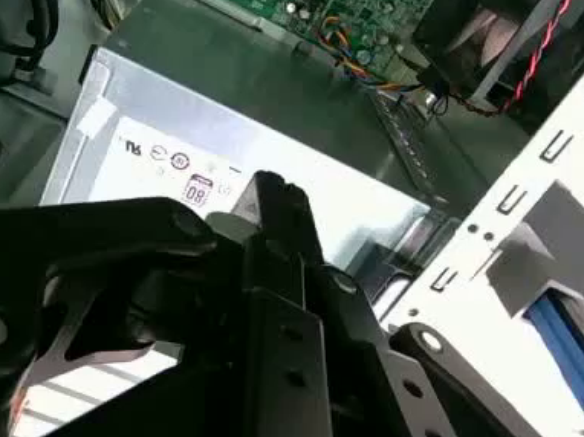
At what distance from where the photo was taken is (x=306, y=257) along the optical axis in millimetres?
128

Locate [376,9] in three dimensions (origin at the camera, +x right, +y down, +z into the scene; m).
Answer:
(0.044, -0.110, 0.331)

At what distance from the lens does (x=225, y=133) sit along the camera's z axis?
212mm

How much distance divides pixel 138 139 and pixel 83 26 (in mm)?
158

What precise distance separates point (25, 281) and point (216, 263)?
4.0 cm

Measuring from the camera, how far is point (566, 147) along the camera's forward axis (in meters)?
0.20

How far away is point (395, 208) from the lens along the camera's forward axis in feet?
0.75

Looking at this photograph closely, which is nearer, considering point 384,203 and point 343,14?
point 384,203

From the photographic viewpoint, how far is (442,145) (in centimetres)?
29.4

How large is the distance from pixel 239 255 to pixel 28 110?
0.28 m

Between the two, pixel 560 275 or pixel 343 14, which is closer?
pixel 343 14

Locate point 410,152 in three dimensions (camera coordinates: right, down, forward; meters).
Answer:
(0.052, -0.029, 0.280)

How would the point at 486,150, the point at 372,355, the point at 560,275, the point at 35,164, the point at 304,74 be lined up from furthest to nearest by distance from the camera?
1. the point at 560,275
2. the point at 304,74
3. the point at 35,164
4. the point at 486,150
5. the point at 372,355

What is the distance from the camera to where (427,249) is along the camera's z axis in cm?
23.4

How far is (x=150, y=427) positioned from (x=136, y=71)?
150 millimetres

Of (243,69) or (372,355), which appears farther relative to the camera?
(243,69)

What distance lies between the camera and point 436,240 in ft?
0.76

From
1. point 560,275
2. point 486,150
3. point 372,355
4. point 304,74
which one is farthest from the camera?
point 560,275

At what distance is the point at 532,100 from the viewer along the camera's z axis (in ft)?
0.68

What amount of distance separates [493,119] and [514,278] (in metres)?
0.20

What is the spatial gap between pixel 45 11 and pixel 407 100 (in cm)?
20.6

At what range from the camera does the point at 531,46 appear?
0.653ft

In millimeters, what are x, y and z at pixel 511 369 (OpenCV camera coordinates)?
(171, 119, 488)
